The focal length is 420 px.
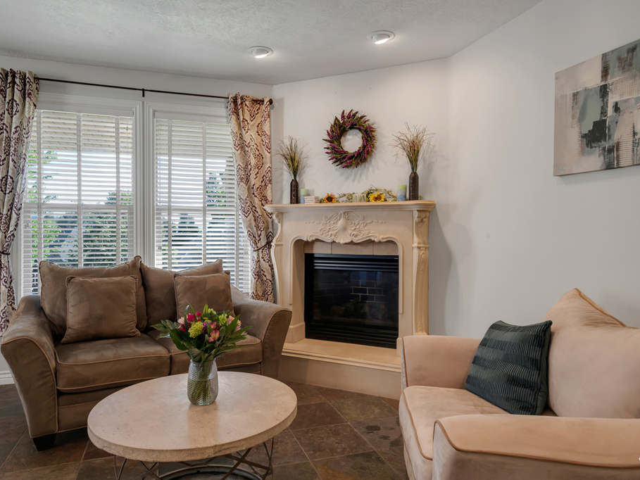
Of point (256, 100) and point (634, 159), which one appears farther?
point (256, 100)

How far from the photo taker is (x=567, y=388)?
1673 mm

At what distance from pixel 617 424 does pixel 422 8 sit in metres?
2.56

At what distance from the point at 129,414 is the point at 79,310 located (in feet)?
4.53

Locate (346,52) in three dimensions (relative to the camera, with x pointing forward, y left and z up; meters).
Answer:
(3.49, -0.22, 1.54)

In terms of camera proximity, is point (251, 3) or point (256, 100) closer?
point (251, 3)

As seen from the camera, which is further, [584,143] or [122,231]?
[122,231]

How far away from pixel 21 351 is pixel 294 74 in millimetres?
3097

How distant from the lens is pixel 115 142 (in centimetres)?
379

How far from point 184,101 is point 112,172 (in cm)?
95

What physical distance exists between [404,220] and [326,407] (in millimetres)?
1590

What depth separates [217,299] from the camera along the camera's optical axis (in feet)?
10.8

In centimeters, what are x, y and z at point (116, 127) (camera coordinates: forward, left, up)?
(380, 185, 102)

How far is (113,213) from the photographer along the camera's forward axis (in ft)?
12.5

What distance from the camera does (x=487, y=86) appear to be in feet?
10.4

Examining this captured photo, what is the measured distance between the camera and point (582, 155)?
7.99 ft

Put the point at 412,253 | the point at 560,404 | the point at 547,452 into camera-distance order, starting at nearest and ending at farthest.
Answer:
the point at 547,452 < the point at 560,404 < the point at 412,253

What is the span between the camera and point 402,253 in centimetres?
352

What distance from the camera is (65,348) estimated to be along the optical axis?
8.73ft

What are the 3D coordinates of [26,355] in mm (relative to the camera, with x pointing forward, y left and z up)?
(2272, 1604, -629)

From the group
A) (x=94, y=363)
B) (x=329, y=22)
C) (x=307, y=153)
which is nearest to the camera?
(x=94, y=363)

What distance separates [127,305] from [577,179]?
3050mm

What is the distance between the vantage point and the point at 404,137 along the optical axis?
3.73 m
